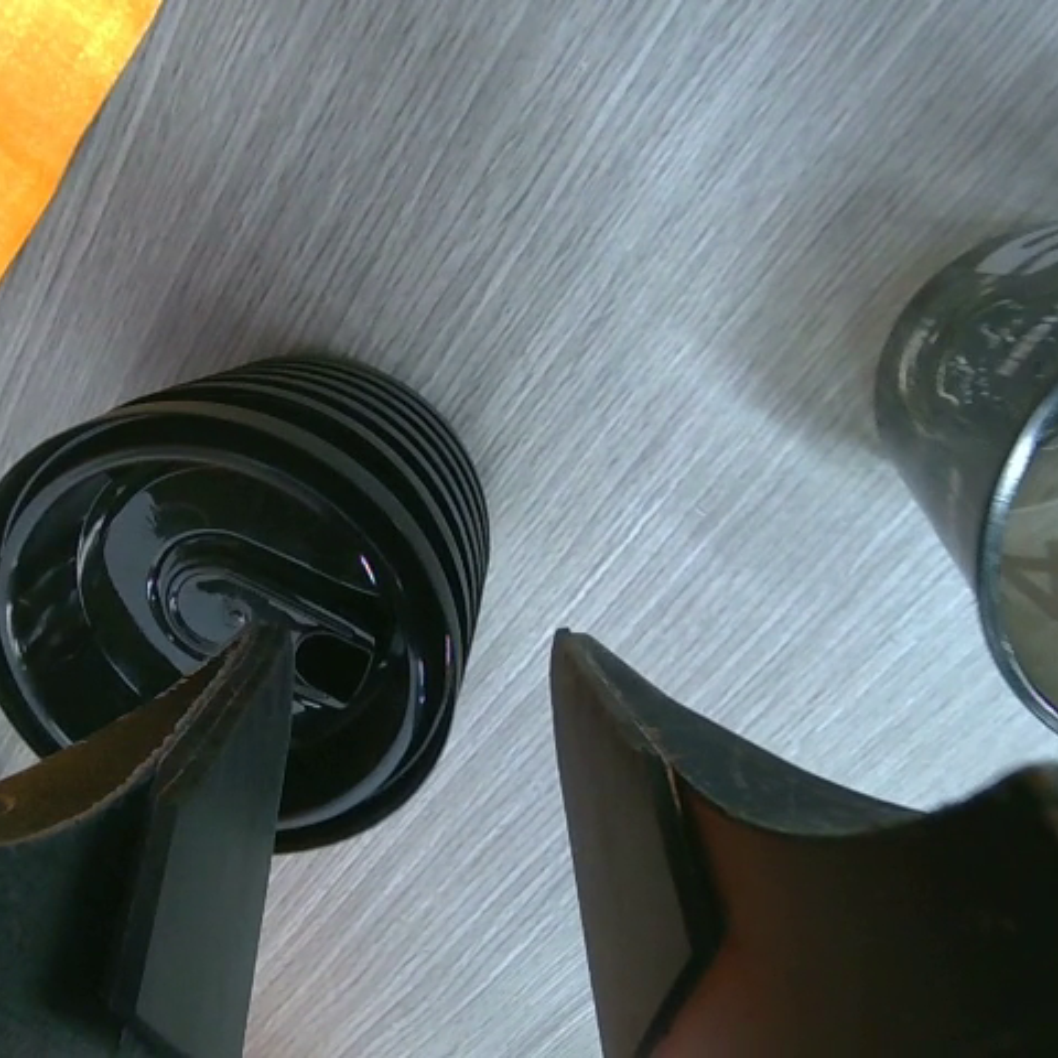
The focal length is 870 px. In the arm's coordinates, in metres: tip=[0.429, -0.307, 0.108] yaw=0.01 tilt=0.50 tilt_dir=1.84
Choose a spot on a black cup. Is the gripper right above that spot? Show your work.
Black cup: at (296, 494)
Where the gripper would land: (418, 639)
Error right in the image ≈ -0.020 m
Error up in the image ≈ 0.026 m
Image right, in the arm's axes = (cos(yaw), sin(yaw)) = (cos(0.01), sin(0.01)) = (1.000, 0.010)
Image up, in the arm's axes = (-sin(yaw), cos(yaw)) = (-0.010, 1.000)
Move = error right · image right + error up · image up = -0.020 · (1.000, 0.010) + 0.026 · (-0.010, 1.000) = (-0.020, 0.026) m
Target = tip + move = (0.429, -0.307) + (-0.020, 0.026) = (0.409, -0.281) m
Length of the move = √((-0.020)² + 0.026²) = 0.033 m
Lined up (within 0.02 m)? 0.033 ≥ 0.02, so no
